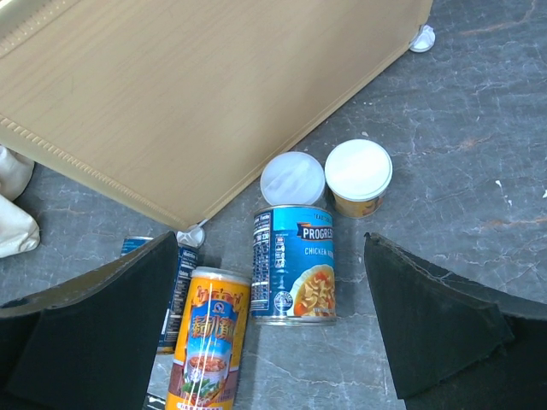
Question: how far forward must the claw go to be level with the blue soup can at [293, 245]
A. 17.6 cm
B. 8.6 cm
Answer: B

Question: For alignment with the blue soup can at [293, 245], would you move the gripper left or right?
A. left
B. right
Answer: B

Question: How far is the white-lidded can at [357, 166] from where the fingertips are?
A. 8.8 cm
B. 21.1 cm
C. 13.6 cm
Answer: B

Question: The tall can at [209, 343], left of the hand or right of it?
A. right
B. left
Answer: B

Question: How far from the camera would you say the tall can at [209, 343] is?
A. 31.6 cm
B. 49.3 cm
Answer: A

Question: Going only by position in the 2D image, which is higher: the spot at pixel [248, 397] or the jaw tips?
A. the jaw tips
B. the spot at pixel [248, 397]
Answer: A

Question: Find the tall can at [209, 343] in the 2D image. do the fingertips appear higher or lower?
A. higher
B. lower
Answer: A

